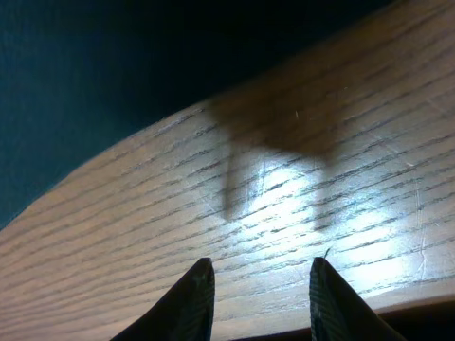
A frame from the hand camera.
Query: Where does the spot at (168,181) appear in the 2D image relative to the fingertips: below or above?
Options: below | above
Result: above
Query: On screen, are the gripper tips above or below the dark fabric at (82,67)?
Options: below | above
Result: below
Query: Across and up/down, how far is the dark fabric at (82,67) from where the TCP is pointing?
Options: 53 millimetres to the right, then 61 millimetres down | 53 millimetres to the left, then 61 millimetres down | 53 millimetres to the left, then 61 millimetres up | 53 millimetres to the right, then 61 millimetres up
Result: 53 millimetres to the left, then 61 millimetres up
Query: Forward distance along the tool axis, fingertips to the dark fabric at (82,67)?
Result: 22 millimetres.
